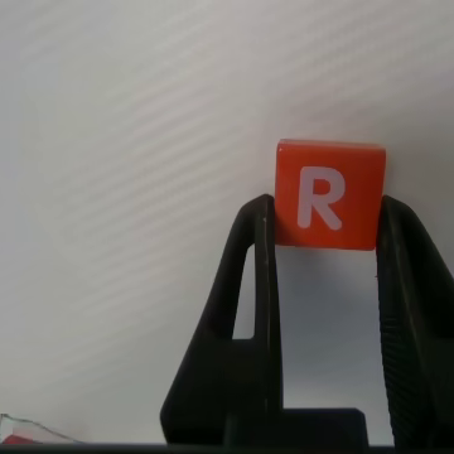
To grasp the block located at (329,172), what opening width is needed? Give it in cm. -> Roughly 2.9 cm.
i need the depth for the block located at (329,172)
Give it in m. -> Roughly 0.110 m.
